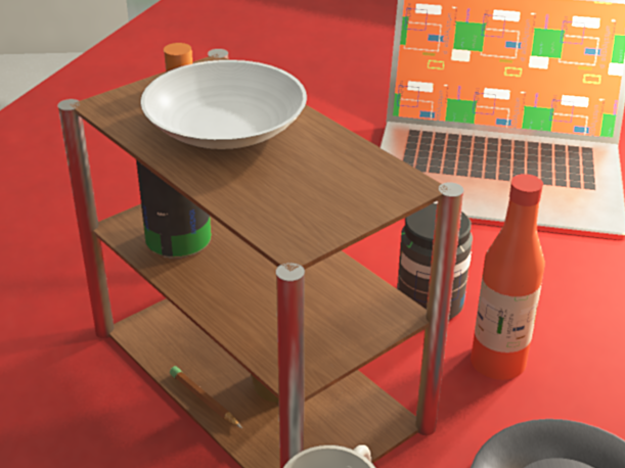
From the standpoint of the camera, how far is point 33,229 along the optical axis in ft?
4.136

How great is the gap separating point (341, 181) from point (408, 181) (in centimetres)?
5.7

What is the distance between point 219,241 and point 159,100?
0.552ft

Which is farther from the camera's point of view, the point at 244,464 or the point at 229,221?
the point at 244,464

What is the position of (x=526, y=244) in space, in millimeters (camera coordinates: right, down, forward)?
(208, 10, 956)

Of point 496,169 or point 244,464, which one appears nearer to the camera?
point 244,464

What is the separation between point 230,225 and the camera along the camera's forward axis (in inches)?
30.60

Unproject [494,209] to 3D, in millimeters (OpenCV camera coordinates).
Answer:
(237, -31, 1282)

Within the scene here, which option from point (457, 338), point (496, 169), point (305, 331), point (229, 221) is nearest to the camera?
point (229, 221)

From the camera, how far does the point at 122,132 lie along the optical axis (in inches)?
35.14

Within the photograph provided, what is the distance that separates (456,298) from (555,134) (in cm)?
43.7

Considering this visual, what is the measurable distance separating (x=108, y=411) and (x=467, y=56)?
746 mm

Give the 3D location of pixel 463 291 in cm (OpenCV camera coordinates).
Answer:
(17.1, 6.5, 111.1)

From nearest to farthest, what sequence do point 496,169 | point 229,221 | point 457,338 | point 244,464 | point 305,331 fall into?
point 229,221 < point 305,331 < point 244,464 < point 457,338 < point 496,169

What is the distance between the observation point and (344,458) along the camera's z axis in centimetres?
82.6

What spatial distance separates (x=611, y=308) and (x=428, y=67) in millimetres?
478

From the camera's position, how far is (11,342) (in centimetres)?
108.9

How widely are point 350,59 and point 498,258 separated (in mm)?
769

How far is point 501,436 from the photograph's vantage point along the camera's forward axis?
0.961 metres

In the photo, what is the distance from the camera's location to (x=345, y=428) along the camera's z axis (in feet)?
3.224

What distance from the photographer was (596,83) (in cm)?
140.5

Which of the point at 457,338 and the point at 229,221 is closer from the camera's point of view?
the point at 229,221

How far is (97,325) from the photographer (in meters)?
1.085
